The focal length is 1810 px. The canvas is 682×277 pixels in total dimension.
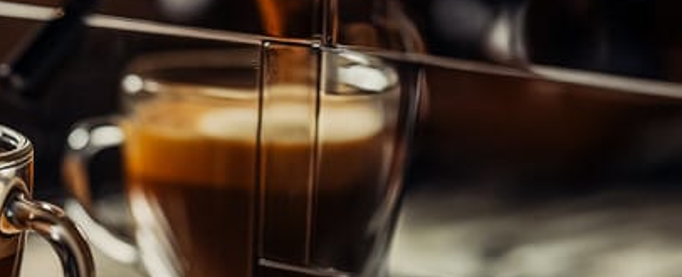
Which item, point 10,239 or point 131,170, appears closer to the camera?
point 10,239

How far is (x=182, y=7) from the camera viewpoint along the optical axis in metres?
0.67

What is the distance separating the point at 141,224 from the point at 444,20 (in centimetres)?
15

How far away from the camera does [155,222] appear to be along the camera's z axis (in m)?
0.68

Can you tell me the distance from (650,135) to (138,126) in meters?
0.19

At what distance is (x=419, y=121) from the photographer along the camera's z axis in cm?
63

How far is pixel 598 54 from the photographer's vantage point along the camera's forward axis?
58cm

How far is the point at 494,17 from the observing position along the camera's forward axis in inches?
23.4

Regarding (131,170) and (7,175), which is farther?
(131,170)

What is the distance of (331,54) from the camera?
2.07ft

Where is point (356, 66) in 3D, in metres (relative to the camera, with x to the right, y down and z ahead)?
(0.01, -0.02, 0.63)

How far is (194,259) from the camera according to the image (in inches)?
26.6

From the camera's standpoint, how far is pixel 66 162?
2.33 feet

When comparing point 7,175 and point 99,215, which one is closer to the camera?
point 7,175

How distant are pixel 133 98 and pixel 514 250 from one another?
0.51ft

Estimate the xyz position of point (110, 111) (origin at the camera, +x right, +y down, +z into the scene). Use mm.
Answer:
(-89, -10, 694)

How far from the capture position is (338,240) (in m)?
0.65

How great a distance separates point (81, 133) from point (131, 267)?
0.06m

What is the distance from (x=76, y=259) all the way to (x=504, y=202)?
159 mm

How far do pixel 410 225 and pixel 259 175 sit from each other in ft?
0.19

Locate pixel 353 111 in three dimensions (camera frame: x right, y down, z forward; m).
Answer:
(0.00, -0.01, 0.63)
